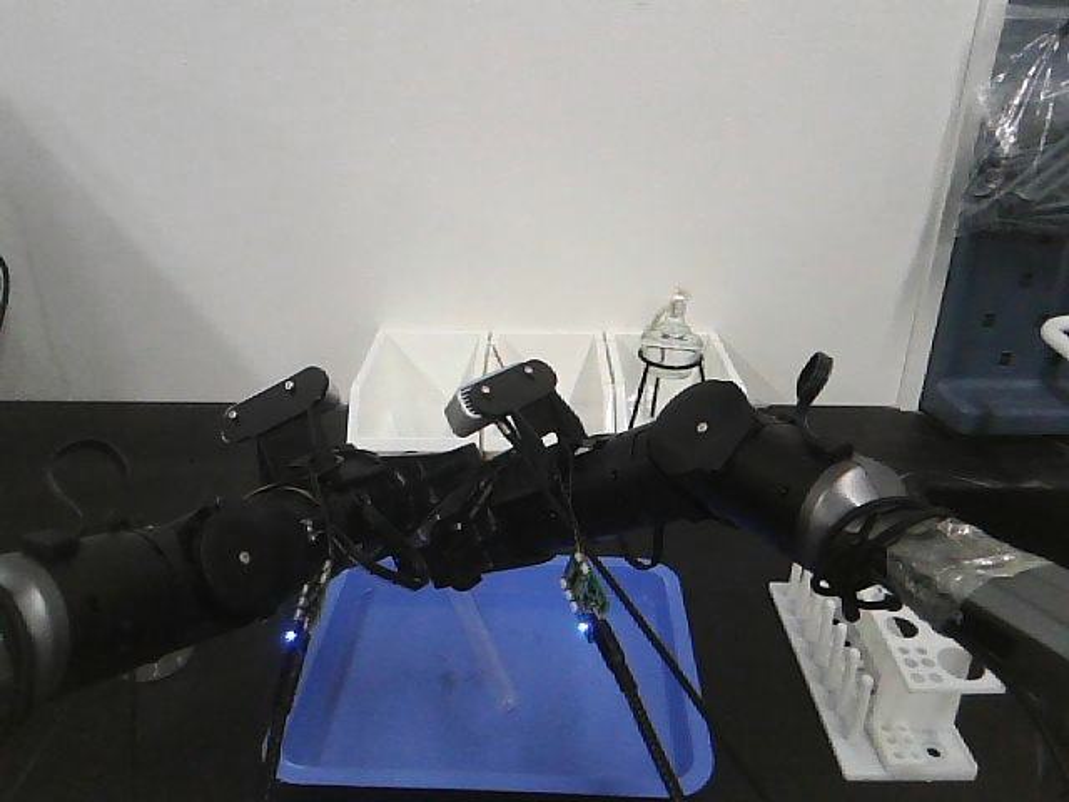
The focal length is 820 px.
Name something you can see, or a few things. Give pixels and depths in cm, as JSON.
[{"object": "clear glass test tube", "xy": [167, 538], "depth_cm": 34.7}, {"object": "grey-blue pegboard drying rack", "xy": [993, 373], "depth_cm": 113.0}, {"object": "glass flask", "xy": [673, 343], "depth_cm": 101.4}, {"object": "plastic bag of pegs", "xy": [1023, 129], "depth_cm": 94.2}]
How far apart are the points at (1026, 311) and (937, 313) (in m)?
0.112
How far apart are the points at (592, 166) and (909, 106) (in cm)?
39.8
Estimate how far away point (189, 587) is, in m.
0.341
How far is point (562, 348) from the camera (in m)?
1.138
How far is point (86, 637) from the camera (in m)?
0.294
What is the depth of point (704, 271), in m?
1.100
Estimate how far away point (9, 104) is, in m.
1.015
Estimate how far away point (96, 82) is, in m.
1.015
